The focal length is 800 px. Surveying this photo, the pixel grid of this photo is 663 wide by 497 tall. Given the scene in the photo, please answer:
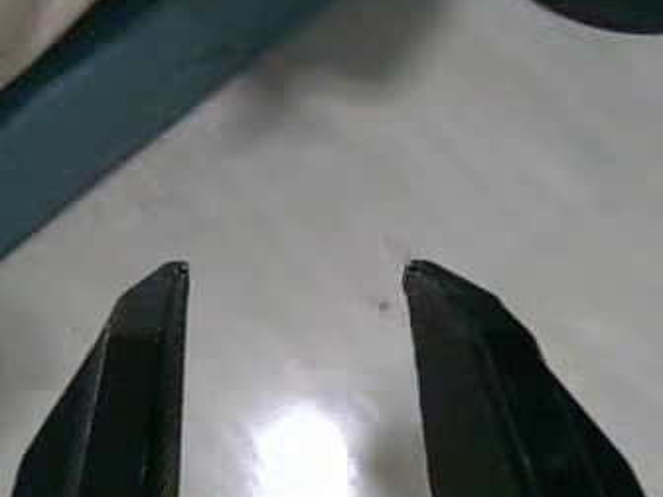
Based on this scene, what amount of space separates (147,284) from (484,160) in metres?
0.724

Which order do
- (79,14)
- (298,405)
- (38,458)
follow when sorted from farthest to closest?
1. (298,405)
2. (79,14)
3. (38,458)

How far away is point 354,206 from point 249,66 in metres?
0.188

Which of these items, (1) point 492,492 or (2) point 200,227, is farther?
(2) point 200,227

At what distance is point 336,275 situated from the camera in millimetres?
754

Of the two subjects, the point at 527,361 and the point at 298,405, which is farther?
the point at 298,405

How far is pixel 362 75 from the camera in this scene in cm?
82.6

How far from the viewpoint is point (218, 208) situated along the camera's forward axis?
0.781 meters

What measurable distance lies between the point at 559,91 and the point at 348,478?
0.427 m

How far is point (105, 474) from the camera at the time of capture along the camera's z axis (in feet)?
0.234

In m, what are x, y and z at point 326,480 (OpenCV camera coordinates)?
(-0.007, 0.193, 0.687)

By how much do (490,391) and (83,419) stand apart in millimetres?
41

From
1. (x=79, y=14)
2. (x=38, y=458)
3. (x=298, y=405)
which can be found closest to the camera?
(x=38, y=458)

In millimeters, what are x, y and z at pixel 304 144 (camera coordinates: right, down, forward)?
(-28, -103, 802)

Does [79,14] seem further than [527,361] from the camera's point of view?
Yes

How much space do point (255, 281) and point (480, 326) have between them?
0.667 meters

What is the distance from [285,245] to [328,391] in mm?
143

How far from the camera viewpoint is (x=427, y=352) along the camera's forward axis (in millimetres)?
110

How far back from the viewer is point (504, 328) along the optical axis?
0.303 feet

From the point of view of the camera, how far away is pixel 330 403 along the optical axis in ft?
2.331

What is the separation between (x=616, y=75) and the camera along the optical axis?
32.65 inches

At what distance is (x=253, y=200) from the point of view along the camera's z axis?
2.566ft

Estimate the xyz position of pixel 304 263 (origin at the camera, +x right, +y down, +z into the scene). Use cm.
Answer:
(-2.7, 1.4, 75.8)
